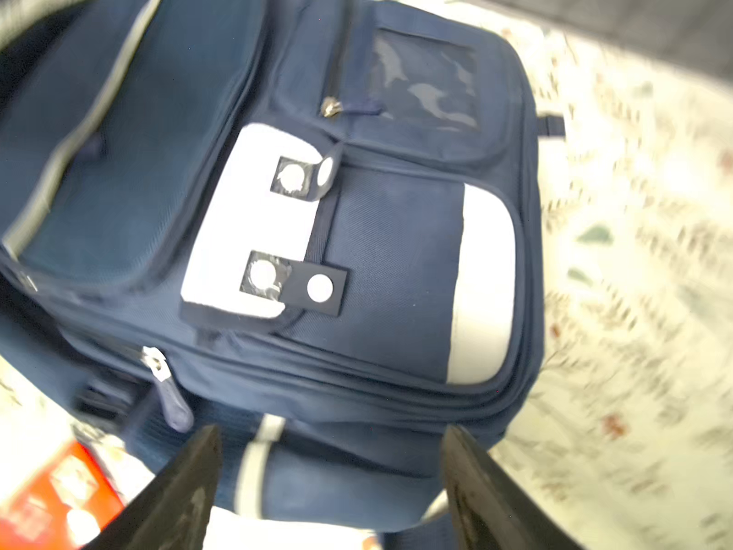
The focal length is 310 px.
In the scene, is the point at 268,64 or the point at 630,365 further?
the point at 630,365

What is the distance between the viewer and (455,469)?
8.9cm

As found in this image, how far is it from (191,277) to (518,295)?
184 mm

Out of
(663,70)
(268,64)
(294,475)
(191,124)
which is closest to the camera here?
(294,475)

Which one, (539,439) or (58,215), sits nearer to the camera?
(58,215)

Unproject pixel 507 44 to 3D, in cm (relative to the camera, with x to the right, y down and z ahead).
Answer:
(11.3, -17.7, 26.3)

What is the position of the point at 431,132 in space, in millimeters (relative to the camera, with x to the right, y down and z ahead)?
(45, -95, 224)

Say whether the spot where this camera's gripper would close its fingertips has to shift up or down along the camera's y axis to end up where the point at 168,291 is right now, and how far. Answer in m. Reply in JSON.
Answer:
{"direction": "up", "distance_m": 0.040}

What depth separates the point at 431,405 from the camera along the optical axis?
0.542 ft

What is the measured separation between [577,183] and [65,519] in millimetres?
457

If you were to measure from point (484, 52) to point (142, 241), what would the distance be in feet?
0.935

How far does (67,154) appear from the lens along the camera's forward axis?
170 mm

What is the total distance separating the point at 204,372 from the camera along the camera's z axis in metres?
0.164

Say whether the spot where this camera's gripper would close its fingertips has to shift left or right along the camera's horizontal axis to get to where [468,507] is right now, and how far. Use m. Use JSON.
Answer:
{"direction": "right", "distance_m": 0.037}

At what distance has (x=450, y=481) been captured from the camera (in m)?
0.093

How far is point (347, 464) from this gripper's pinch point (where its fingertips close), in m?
0.078

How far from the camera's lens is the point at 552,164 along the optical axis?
0.985ft

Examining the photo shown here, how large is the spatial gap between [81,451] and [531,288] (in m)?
0.313

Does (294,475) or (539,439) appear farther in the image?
(539,439)

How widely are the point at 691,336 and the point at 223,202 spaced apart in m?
0.343

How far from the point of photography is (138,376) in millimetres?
169

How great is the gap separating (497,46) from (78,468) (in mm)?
429

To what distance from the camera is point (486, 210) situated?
7.85 inches

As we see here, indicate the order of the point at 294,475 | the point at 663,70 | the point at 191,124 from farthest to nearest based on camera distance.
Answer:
the point at 663,70 > the point at 191,124 > the point at 294,475

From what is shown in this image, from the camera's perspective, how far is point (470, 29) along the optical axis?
26.5 cm

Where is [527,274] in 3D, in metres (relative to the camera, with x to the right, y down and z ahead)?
(0.095, -0.001, 0.198)

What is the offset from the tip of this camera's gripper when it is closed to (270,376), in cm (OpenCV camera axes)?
(-4.1, 0.3, 6.8)
